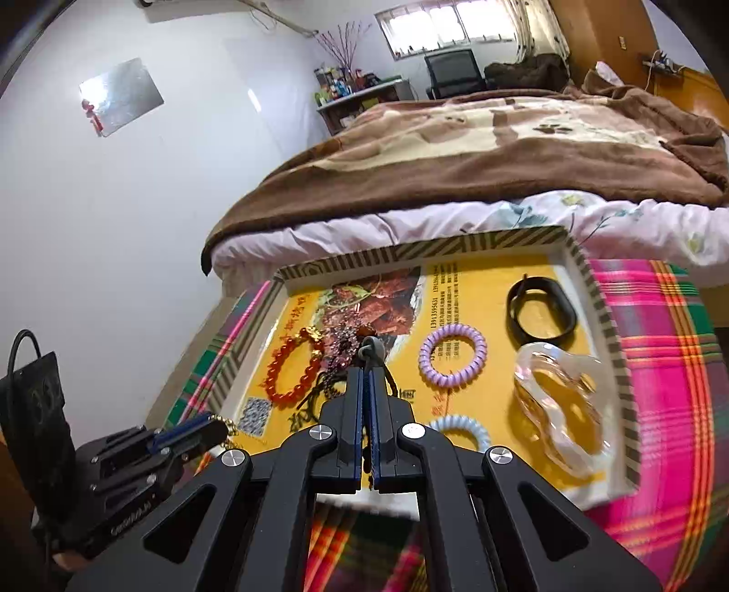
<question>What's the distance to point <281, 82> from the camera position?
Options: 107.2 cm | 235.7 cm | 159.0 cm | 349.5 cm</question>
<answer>159.0 cm</answer>
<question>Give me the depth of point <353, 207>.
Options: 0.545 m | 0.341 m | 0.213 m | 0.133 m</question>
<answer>0.545 m</answer>
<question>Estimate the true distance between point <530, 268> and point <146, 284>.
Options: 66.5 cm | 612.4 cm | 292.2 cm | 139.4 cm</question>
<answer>139.4 cm</answer>
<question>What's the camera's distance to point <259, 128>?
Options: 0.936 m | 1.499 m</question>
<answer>1.499 m</answer>
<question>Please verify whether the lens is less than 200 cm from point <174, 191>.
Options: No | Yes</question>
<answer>Yes</answer>
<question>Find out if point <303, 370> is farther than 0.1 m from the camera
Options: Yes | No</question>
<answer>Yes</answer>
